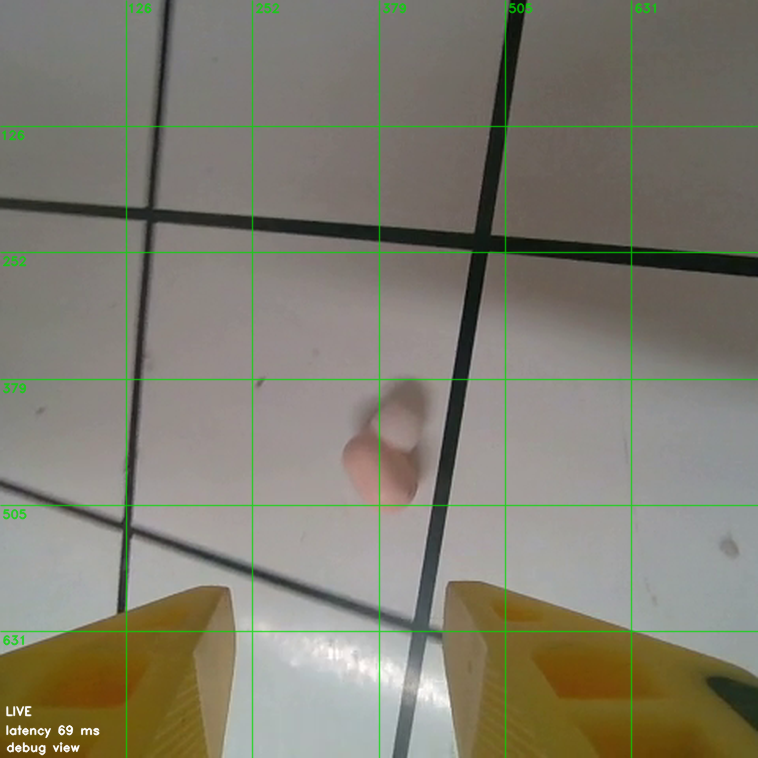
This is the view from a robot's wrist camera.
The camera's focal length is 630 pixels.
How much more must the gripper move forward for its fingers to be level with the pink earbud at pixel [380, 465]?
59 millimetres
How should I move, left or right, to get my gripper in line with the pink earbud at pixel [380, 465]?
Right
